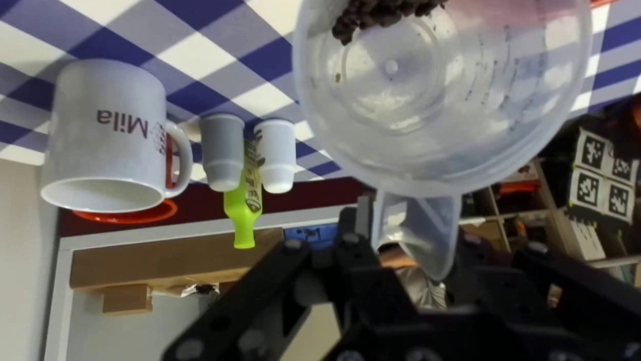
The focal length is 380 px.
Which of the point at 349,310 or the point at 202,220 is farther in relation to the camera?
the point at 202,220

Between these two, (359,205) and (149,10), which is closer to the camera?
(359,205)

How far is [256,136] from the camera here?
1.295 ft

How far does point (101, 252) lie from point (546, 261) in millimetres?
1001

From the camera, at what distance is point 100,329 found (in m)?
1.146

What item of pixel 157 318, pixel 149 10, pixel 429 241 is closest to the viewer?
pixel 429 241

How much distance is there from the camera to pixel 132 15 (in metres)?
0.230

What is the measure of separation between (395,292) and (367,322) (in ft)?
0.041

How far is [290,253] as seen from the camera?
116 mm

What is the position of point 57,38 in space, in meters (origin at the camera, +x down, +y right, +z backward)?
(-0.090, -0.167, -0.239)

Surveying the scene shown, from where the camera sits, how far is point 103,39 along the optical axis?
0.808ft

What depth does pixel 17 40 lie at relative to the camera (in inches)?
9.35

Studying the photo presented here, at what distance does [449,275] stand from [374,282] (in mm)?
51

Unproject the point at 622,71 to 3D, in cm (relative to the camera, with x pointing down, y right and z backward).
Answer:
(-11.0, 30.5, -38.1)

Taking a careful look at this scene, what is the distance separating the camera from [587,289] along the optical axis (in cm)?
10.5

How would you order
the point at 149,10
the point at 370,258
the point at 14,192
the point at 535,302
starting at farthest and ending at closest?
the point at 14,192 > the point at 149,10 > the point at 370,258 > the point at 535,302

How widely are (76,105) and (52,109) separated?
0.039 meters

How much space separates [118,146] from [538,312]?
10.70 inches

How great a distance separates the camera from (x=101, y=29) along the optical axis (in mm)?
238

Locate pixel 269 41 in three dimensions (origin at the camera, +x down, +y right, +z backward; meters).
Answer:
(-0.099, -0.037, -0.269)

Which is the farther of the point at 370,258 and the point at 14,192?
the point at 14,192

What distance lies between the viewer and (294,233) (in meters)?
0.898

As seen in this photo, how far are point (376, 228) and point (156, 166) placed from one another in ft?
0.711
